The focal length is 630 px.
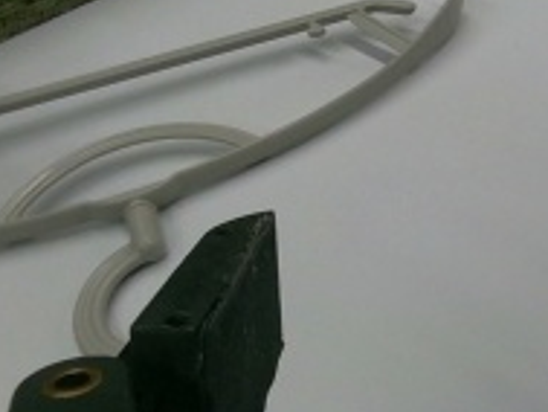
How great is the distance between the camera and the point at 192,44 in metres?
0.40

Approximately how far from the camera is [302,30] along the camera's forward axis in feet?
1.25

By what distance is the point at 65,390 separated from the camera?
7.5cm

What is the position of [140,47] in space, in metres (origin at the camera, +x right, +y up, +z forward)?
(-0.078, 0.096, 0.407)

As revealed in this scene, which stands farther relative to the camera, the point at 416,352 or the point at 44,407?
the point at 416,352

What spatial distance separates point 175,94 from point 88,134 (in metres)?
0.05

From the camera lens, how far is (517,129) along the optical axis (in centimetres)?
28.3

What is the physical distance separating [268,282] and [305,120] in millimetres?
211

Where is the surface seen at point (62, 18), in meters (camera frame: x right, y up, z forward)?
(-0.137, 0.125, 0.458)

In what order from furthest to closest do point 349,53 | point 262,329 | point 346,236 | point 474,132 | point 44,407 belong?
point 349,53
point 474,132
point 346,236
point 262,329
point 44,407

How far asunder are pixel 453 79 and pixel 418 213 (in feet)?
0.33

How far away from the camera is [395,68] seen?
0.33 metres

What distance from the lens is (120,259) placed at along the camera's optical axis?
275 millimetres

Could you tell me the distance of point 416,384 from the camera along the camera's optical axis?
7.98 inches

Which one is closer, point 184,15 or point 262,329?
point 262,329

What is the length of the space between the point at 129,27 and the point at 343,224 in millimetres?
240

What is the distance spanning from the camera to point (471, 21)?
0.36 m
